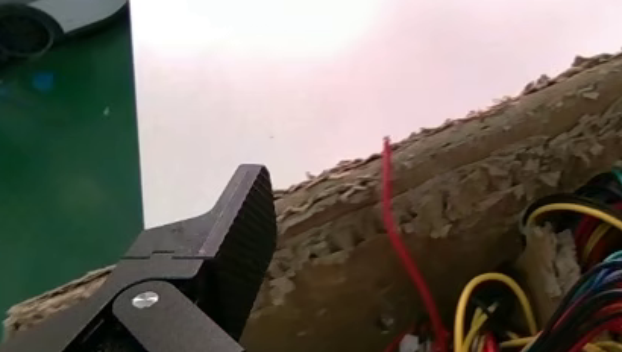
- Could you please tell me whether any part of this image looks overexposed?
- Yes, the white surface near the top.
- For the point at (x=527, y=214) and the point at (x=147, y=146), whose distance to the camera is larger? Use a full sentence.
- As for the point at (x=527, y=214) and the point at (x=147, y=146), the farther away is the point at (x=147, y=146).
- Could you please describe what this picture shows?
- A black gripper finger is next to the ragged edge of a cardboard box holding colorful wires, with a white surface and a green area beyond it.
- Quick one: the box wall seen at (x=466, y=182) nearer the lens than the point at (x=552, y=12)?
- yes
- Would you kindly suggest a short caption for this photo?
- Gripper beside a worn cardboard box of wires
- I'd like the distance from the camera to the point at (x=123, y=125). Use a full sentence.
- The depth of the point at (x=123, y=125) is 179.0 cm.
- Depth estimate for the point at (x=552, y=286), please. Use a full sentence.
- Along the camera's viewing axis, the point at (x=552, y=286) is 18.9 cm out.
